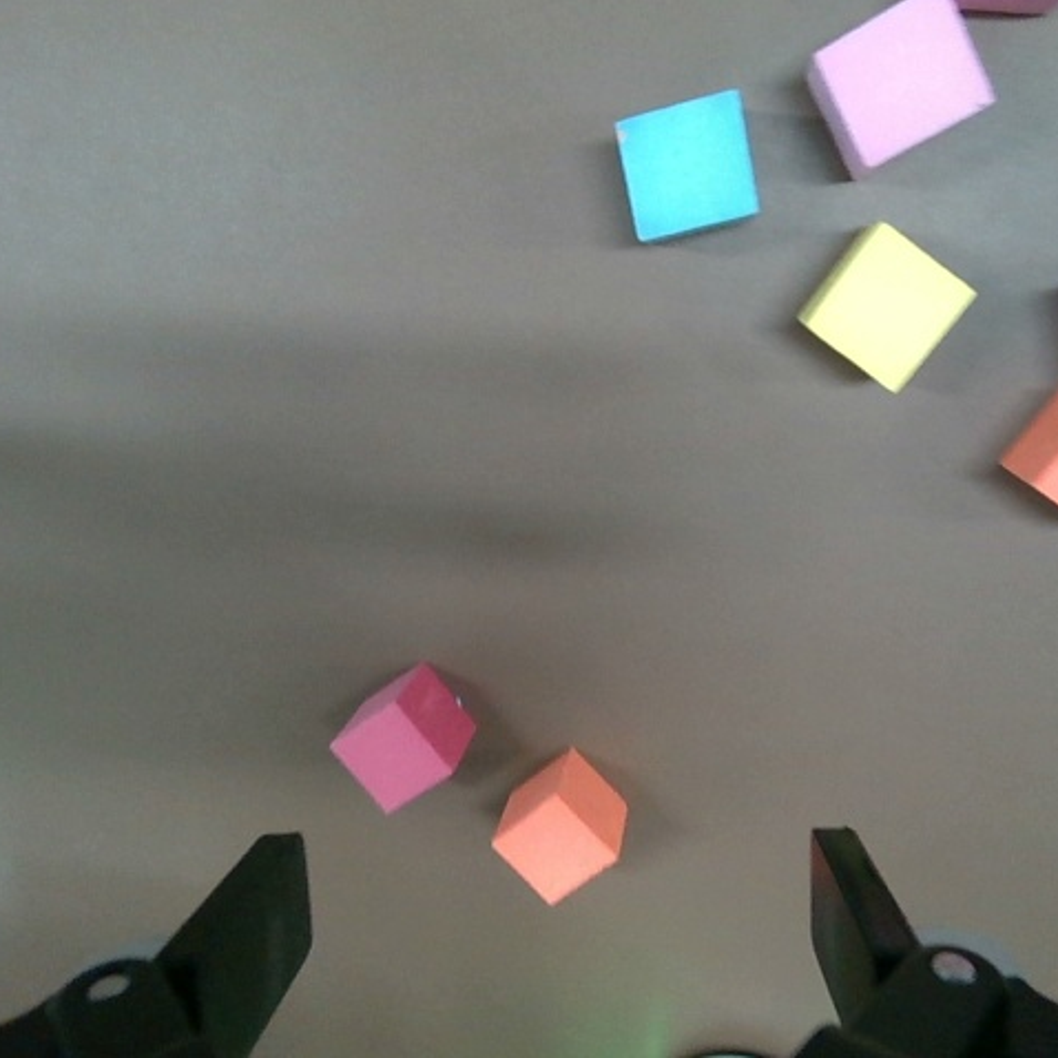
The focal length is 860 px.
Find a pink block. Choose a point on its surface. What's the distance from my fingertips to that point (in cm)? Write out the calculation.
Where the fingertips would meet: pixel (561, 842), depth ≈ 16.4 cm
Pink block: pixel (403, 742), depth ≈ 53.7 cm
Forward = object depth - fingertip depth = 53.7 - 16.4 = 37.3 cm
Right of the fingertips ≈ -12.4 cm
Down from the fingertips ≈ 7.4 cm
Distance = √(forward² + right² + down²) = √(37.3² + (-12.4)² + 7.4²) = 40.0 cm
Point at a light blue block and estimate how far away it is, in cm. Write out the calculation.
Location: (685, 151)
Edge pixels: (673, 104), (703, 227)
Size in the image = √((703 - 673)² + (227 - 104)²) = 127 px
Real size ≈ 6.0 cm
Depth = focal length · real size / size in the image = 860 · 6.0 / 127 = 40.6 cm
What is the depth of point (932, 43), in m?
0.39
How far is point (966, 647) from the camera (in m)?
0.53
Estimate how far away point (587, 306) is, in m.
0.51
